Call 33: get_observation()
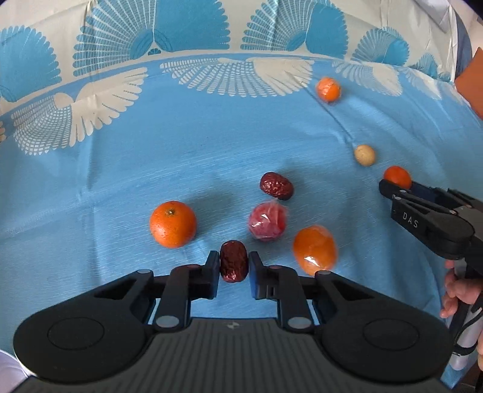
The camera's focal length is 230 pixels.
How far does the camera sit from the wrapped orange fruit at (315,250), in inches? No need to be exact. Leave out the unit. 6
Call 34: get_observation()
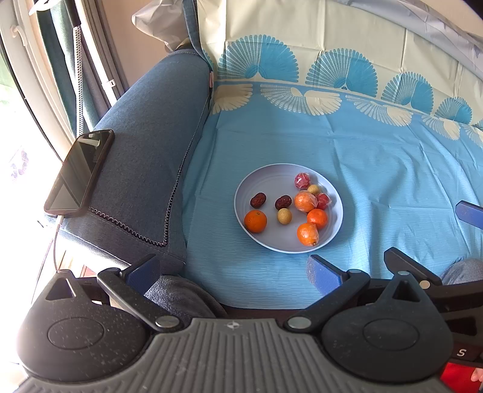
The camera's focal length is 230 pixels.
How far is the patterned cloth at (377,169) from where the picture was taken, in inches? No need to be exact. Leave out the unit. 18
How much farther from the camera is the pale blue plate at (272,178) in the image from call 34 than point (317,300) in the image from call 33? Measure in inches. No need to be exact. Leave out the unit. 14
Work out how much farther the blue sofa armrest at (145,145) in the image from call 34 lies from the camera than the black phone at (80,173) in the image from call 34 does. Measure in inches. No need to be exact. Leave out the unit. 3
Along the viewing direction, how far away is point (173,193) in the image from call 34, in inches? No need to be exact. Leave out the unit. 16
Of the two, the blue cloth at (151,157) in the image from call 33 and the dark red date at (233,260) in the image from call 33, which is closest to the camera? dark red date
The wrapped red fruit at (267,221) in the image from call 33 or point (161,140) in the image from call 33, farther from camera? point (161,140) in the image from call 33
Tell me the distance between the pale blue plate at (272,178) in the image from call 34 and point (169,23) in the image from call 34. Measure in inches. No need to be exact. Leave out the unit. 25
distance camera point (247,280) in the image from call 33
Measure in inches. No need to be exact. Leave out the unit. 7
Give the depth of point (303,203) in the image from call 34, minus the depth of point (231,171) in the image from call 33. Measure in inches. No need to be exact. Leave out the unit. 6
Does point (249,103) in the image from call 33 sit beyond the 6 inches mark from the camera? Yes.
